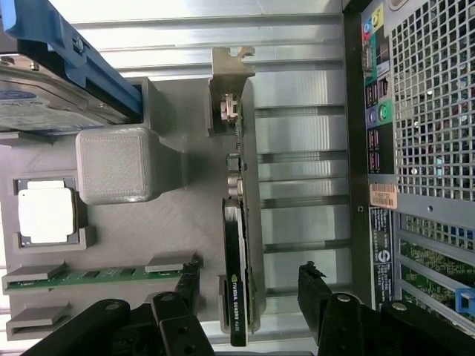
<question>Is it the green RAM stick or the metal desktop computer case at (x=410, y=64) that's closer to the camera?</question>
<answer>The metal desktop computer case.</answer>
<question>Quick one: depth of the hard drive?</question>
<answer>~118 mm.</answer>
